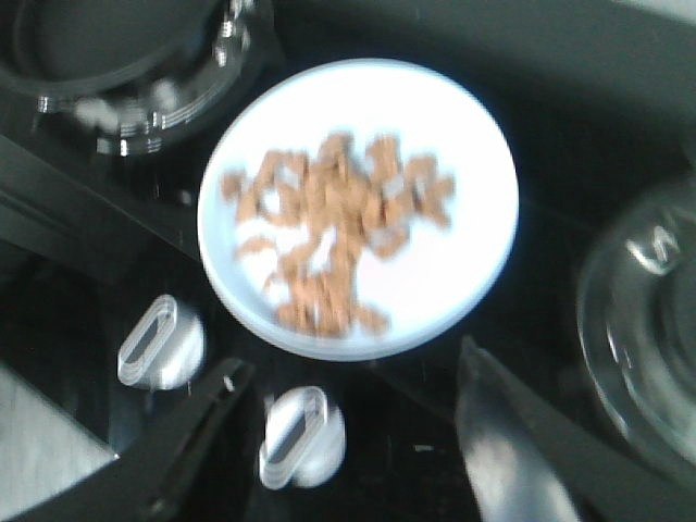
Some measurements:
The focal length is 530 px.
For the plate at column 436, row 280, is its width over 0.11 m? Yes
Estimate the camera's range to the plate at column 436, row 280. Roughly 298 mm.
